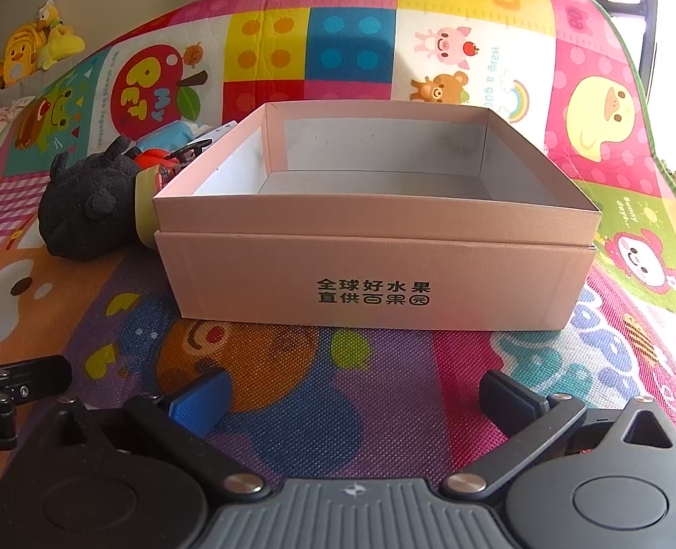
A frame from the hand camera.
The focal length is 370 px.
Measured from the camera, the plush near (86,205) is 20 centimeters away.
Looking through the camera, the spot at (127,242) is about 24 centimeters away.
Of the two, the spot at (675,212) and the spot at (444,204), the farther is the spot at (675,212).
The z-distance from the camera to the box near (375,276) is 16 centimeters.
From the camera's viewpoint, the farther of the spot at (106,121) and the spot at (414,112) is the spot at (106,121).
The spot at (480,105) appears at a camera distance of 39 centimeters.
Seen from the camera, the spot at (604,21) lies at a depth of 33 centimeters.
